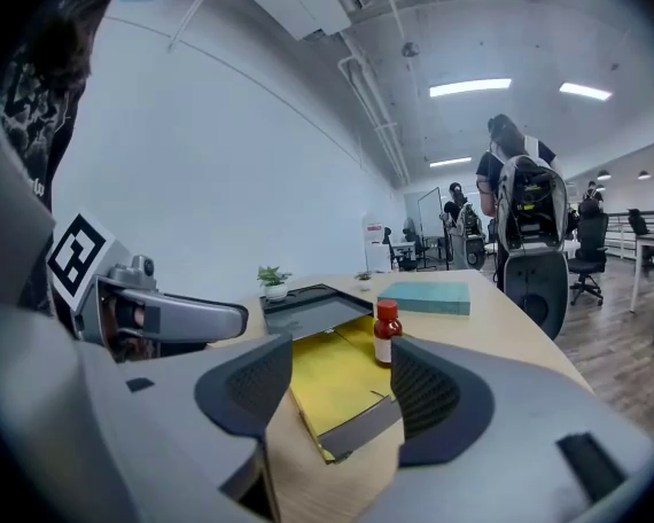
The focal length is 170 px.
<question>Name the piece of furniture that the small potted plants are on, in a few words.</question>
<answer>A light wooden table</answer>
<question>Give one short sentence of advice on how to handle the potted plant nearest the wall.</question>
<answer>Grip it gently by its white pot and keep it upright, without squeezing the leaves.</answer>
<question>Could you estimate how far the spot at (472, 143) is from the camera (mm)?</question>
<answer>3400</answer>
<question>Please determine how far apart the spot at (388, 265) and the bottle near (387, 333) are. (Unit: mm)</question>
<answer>2266</answer>
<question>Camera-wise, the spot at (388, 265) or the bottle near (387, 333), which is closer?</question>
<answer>bottle near (387, 333)</answer>
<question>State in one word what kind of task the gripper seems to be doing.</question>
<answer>Grasping</answer>
